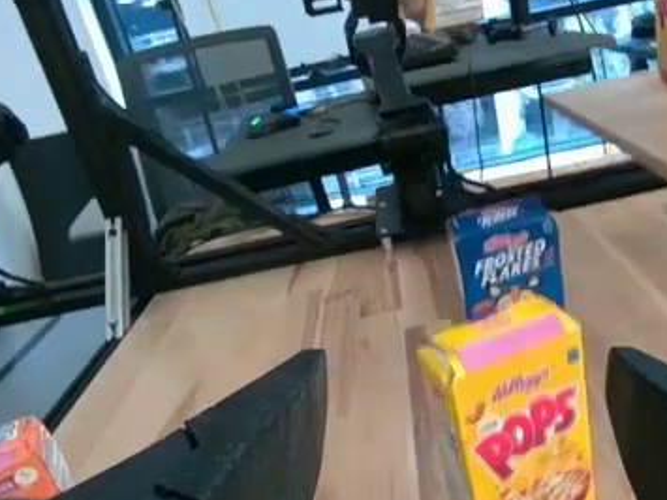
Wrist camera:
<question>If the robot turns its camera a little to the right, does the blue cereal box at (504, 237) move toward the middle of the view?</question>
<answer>yes</answer>
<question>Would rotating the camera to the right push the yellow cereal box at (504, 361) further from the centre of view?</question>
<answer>no</answer>
